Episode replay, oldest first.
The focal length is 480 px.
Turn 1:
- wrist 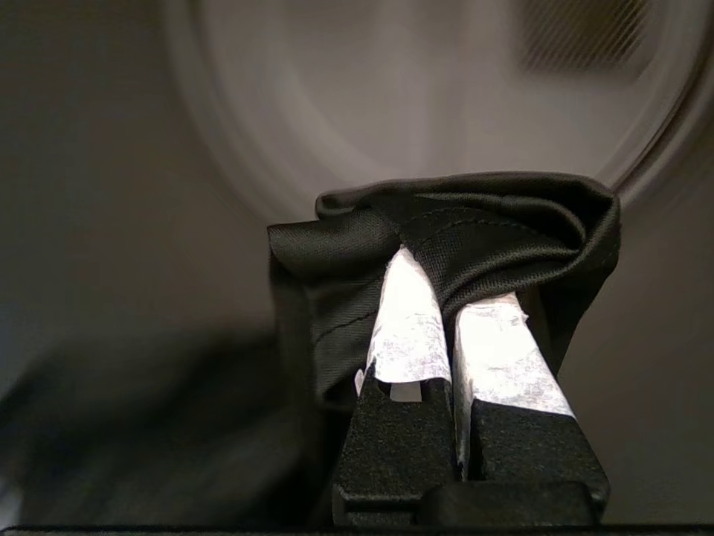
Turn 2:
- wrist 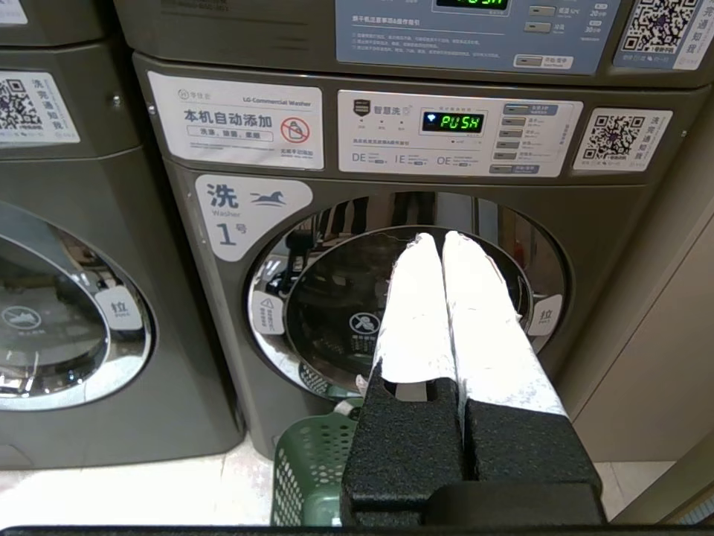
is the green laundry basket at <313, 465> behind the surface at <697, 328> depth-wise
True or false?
true
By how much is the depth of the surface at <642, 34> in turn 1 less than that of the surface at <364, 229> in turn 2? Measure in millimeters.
155 mm
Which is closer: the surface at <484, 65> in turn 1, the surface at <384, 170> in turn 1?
the surface at <484, 65> in turn 1
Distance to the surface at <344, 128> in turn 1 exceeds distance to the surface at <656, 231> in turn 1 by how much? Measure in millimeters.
124 mm
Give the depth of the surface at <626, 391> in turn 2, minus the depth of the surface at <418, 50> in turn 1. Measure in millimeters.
338 mm
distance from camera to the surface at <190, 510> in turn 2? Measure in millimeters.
1153 mm
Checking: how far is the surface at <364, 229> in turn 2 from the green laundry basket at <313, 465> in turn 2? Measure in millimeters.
643 mm
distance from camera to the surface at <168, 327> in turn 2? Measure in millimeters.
879 mm
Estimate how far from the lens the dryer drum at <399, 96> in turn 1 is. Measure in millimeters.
659 mm
